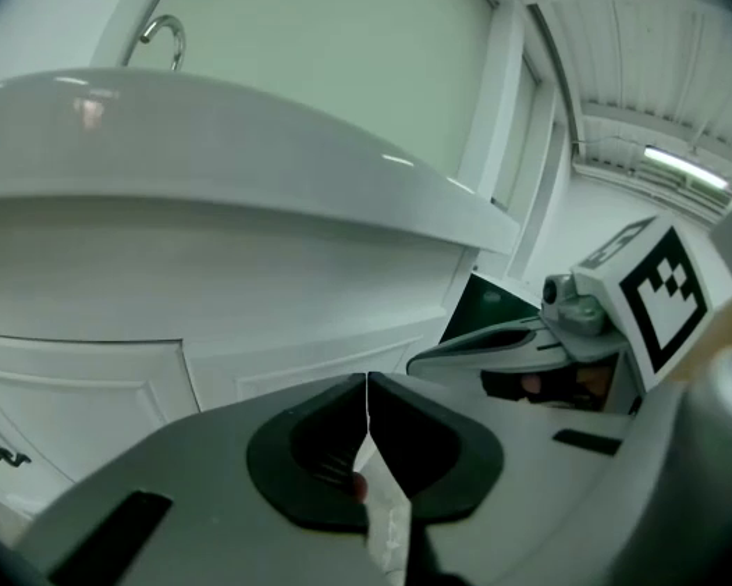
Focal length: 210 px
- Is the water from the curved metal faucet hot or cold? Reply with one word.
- Unknown
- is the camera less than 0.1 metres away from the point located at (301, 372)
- no
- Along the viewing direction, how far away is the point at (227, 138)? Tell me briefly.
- Looks like 0.057 metres.
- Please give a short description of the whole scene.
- The view looks up from a low position at a white counter with a curved edge, with white panelled cabinet doors below it and a curved metal faucet above. Dark gripper fingers on a grey body fill the lower part of the picture. On the right there is another grey device with a black and white marker block, and a lit tube light hangs from the ceiling behind it.
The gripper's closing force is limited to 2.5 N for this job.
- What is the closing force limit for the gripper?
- 2.5 N
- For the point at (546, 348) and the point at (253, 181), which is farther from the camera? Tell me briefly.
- Farther: the point at (546, 348)
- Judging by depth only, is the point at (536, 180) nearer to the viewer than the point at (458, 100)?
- no
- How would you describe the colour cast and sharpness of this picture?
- Slightly greenish and a bit soft
